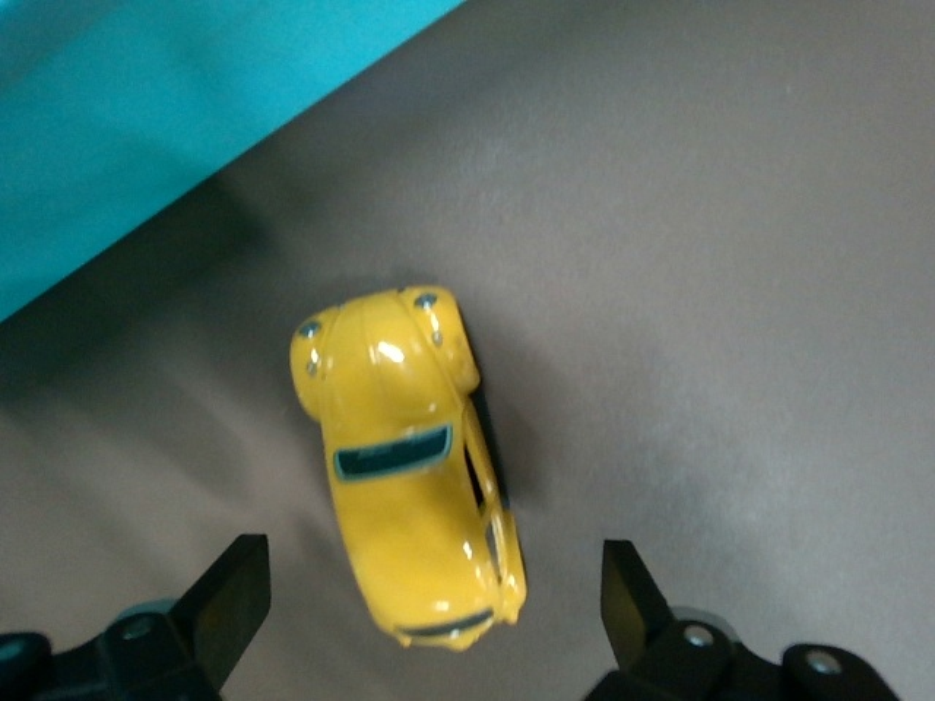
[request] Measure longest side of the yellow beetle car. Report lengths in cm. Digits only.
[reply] 9.9
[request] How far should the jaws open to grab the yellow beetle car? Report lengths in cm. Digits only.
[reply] 4.3
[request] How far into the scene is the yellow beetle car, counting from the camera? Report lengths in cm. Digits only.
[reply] 14.3
